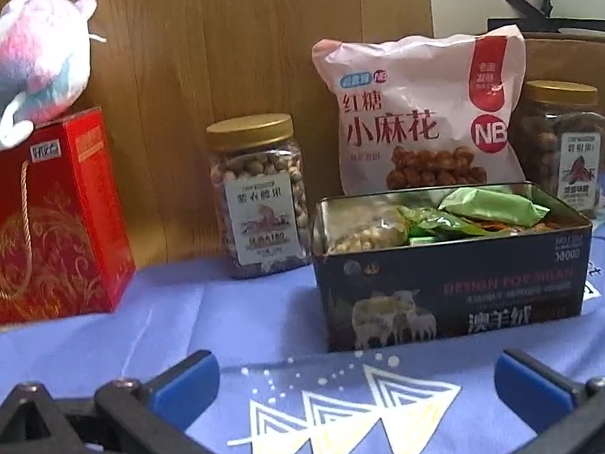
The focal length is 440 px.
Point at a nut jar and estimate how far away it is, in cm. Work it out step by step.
Pixel: (255, 150)
Opposite edges: (215, 202), (303, 188)
Size in the image = sqrt((303 - 215)^2 + (202 - 188)^2) = 89 px
True size: about 8.9 cm
Depth = focal length * true size / size in the image = 440 * 8.9 / 89 = 44.0 cm
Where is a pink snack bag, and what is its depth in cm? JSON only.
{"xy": [425, 108], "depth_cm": 44.0}
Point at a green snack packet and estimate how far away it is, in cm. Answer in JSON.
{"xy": [497, 204], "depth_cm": 35.4}
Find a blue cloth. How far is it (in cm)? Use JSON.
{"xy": [294, 409], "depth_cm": 27.1}
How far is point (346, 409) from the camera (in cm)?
26.8
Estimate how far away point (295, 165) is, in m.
0.435
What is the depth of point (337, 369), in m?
0.302
